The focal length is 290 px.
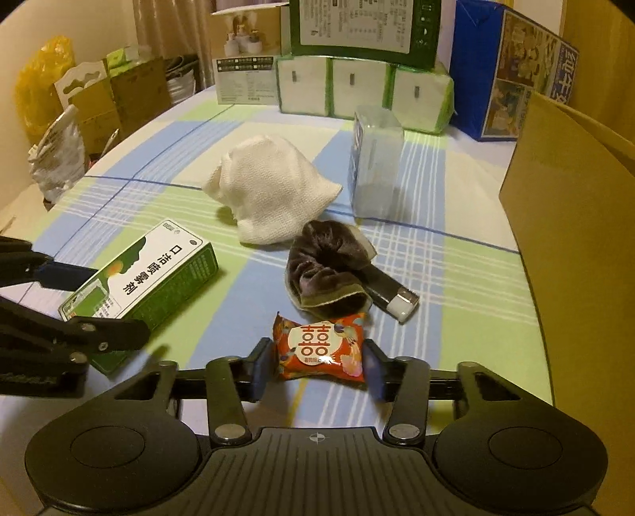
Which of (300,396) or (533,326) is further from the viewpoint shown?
(533,326)

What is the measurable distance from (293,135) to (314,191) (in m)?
0.198

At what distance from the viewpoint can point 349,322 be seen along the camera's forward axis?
0.555ft

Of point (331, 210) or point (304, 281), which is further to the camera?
point (331, 210)

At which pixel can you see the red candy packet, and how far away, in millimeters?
[320,346], 146 millimeters

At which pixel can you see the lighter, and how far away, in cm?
[391, 294], 19.1 cm

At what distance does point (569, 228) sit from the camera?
14.7cm

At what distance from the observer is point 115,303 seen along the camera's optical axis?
15.6 centimetres

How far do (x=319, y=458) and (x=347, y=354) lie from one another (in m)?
0.094

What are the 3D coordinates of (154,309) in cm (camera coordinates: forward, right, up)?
(17.4, -10.6, -2.2)

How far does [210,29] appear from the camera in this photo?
35.0cm

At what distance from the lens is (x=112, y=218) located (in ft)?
0.871

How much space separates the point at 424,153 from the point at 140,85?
1175mm

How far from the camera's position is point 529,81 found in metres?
0.305

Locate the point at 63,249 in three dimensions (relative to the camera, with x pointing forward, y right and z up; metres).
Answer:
(0.236, -0.275, 0.028)

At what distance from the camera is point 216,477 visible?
0.043 metres

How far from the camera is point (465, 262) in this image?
0.222 meters

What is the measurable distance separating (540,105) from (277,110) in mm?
386

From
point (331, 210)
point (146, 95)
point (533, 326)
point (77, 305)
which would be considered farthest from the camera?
point (146, 95)
